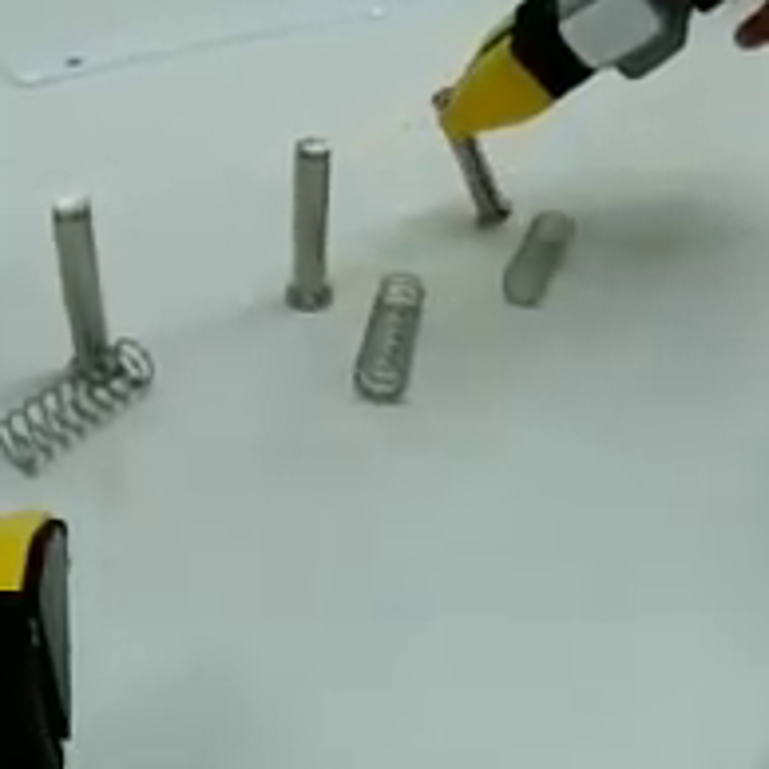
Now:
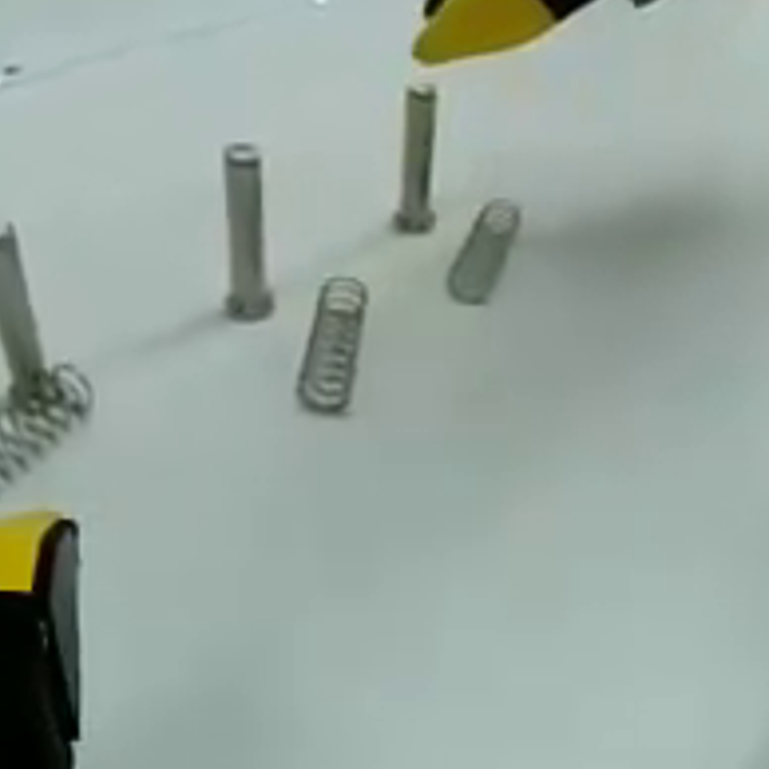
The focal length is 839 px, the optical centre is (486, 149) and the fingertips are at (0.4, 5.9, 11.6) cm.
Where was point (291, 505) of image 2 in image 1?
[335, 492]
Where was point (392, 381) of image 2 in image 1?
[443, 376]
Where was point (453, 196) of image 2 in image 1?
[515, 201]
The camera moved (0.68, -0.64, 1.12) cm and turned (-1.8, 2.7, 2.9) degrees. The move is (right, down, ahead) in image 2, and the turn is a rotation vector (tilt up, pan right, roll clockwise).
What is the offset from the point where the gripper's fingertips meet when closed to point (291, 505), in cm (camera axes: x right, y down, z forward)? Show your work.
In image 1: (335, 492)
Lens distortion: too large to triangulate
Depth ≈ 19.6 cm
Right of the camera ≈ -4.9 cm
Down from the camera ≈ 9.0 cm
From the fingertips = (right, down, depth) - fingertips = (-4.9, 9.0, 19.6) - (0.4, 5.9, 11.6) = (-5.3, 3.1, 8.0) cm
If I closed now, would that point be between the fingertips? no
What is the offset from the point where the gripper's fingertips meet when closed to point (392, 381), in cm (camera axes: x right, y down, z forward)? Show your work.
In image 1: (443, 376)
Lens distortion: small
Without the rotation = (443, 376) rotated by (1.8, -2.7, -2.9) degrees = (415, 351)
Shift in y = 351 - 381 = -30 px
Pixels from centre = 351 - 149 = 202 px
Depth = (focal length * move down - pixels from centre * move ahead) / shift = (839 * (-0.64) - 202 * 1.12) / (-30) = (-536.96 - 226.24) / (-30) = -763.2 / (-30) = 25.4 cm
Right of the camera ≈ -2.9 cm
Down from the camera ≈ 7.2 cm
From the fingertips = (right, down, depth) - fingertips = (-2.9, 7.2, 25.4) - (0.4, 5.9, 11.6) = (-3.3, 1.3, 13.8) cm
If I closed now, would that point be between the fingertips? no
